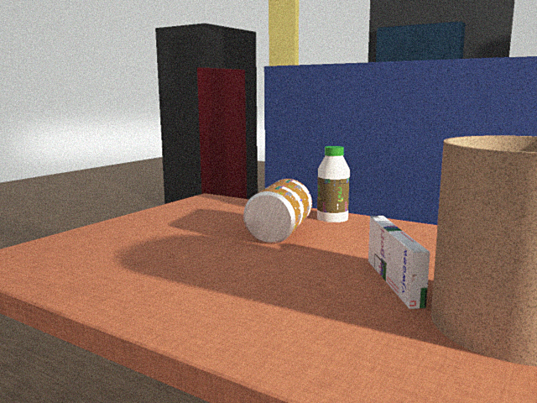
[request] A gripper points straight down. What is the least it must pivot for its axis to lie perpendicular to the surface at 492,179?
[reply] 90 deg
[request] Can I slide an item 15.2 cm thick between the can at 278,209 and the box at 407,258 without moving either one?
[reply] No
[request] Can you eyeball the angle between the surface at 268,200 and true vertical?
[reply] 1 deg
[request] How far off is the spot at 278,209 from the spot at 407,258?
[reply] 22.4 cm
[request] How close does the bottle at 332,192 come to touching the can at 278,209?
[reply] 3.7 cm
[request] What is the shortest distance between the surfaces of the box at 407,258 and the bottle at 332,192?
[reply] 18.7 cm
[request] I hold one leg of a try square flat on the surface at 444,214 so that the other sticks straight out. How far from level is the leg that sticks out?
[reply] 0 deg
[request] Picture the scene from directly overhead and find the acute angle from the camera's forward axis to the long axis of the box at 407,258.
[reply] 5 deg
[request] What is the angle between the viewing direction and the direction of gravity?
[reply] 77 deg
